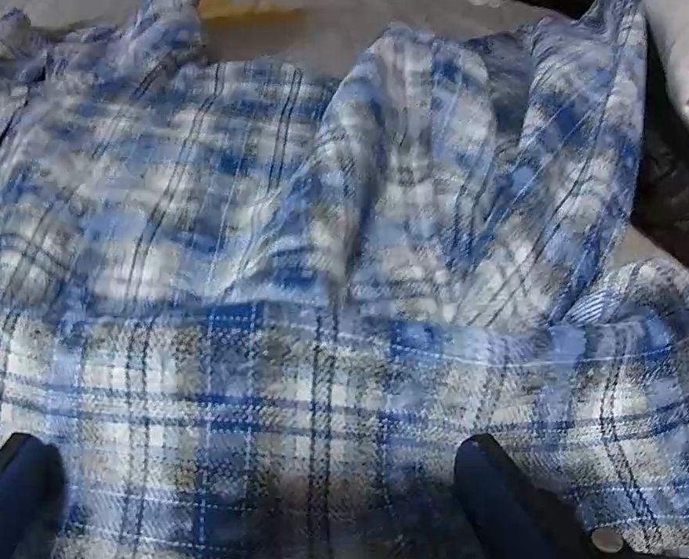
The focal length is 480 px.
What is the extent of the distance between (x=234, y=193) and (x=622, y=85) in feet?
0.576

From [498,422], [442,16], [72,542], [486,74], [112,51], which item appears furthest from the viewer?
[442,16]

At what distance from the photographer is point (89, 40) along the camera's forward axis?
0.297m

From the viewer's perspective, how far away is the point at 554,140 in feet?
0.561

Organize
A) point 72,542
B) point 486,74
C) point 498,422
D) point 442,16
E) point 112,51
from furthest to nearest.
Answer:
point 442,16, point 112,51, point 486,74, point 498,422, point 72,542

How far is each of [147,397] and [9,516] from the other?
41mm

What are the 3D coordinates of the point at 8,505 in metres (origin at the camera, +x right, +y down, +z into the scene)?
(-0.063, 0.044, 0.069)

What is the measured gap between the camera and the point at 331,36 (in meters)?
0.336

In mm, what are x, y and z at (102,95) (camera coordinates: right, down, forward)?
(-125, -101, 222)

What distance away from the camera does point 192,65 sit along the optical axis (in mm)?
244

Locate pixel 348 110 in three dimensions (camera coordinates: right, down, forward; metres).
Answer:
(0.003, -0.060, 0.165)

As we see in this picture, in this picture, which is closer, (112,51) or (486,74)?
(486,74)

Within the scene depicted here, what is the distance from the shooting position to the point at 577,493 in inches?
4.14

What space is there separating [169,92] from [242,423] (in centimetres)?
19.7

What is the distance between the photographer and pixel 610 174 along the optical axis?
159mm

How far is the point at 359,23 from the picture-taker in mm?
359

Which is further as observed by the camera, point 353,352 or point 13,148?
point 13,148

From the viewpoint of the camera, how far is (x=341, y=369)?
108 millimetres

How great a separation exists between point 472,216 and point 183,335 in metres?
0.108

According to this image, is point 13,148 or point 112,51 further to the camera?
point 112,51

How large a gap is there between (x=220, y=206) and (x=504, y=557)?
0.490 feet

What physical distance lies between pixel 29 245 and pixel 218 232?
0.069m

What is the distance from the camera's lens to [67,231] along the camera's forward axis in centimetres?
15.5
